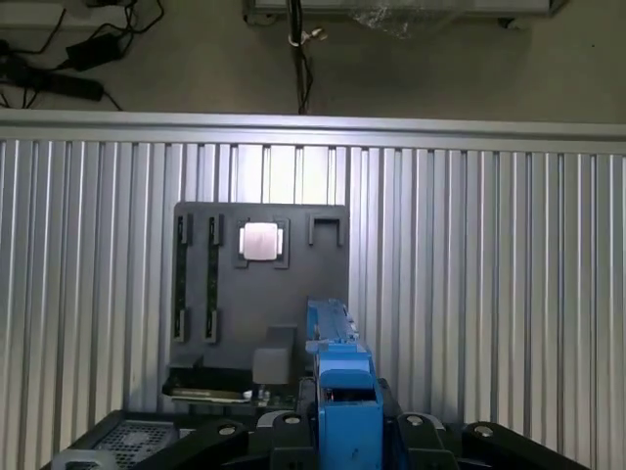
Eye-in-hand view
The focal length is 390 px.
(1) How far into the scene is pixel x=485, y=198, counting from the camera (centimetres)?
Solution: 46.2
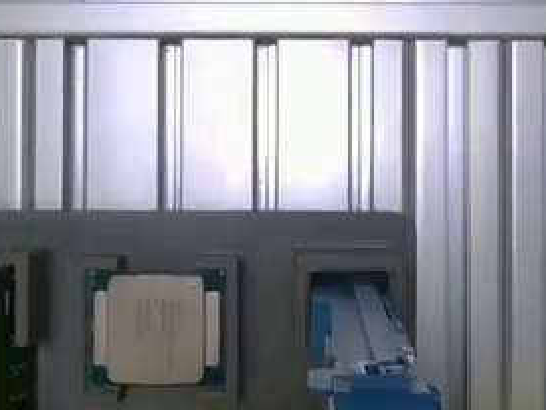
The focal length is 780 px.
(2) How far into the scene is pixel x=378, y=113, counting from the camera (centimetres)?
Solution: 31.8
